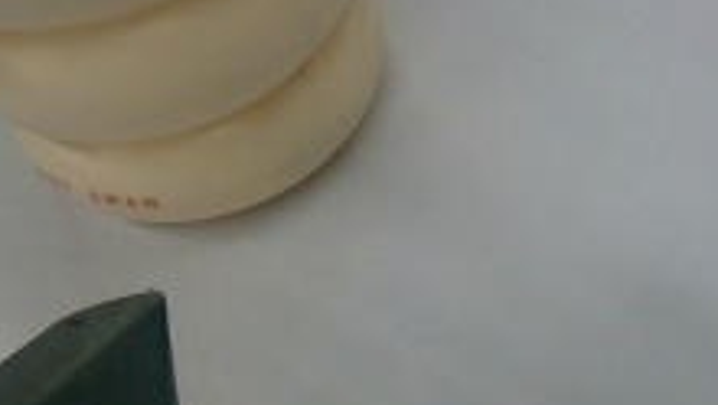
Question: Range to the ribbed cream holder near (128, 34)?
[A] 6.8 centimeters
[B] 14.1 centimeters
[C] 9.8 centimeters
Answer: B

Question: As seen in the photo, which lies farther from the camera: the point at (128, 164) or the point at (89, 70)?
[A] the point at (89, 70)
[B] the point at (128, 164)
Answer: B

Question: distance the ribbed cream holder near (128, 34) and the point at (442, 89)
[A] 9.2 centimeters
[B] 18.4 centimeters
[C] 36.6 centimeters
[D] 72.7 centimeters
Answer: A

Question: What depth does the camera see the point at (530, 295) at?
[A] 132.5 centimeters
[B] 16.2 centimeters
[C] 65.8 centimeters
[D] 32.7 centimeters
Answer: B

